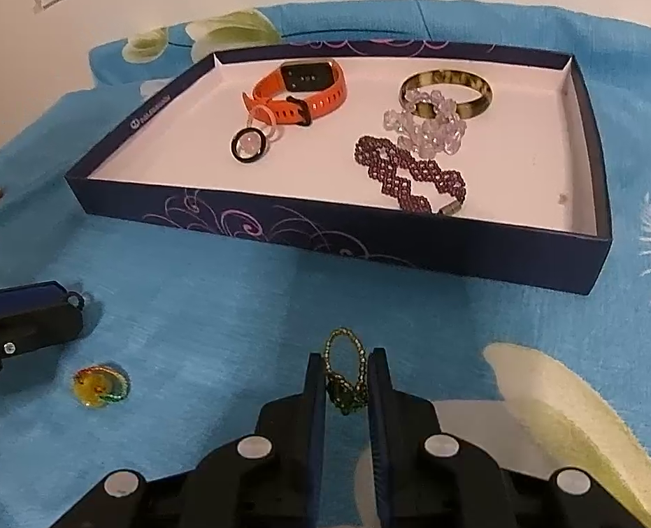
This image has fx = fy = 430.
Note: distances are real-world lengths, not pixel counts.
Query: distance between pixel (532, 201) and pixel (465, 189)?
Result: About 0.034 metres
Query: For pixel (465, 84) and pixel (375, 286), whose distance to the camera is larger?
Result: Pixel (465, 84)
Query: For pixel (377, 406) and pixel (532, 201), which is farther from the camera?
Result: Pixel (532, 201)
Query: When you look at this photo, can you tell me which of the two, pixel (389, 21) or pixel (522, 419), is positioned farther away from the camera that took it?
Result: Pixel (389, 21)
